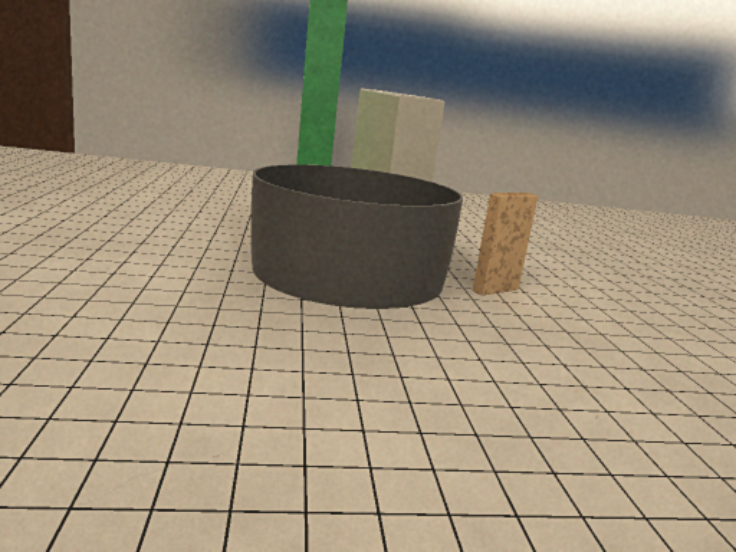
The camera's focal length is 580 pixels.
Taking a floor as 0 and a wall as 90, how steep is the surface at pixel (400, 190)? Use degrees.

90

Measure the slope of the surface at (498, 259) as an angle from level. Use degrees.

90

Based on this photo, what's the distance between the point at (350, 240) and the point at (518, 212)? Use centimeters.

10.7

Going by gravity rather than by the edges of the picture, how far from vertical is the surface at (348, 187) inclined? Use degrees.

1

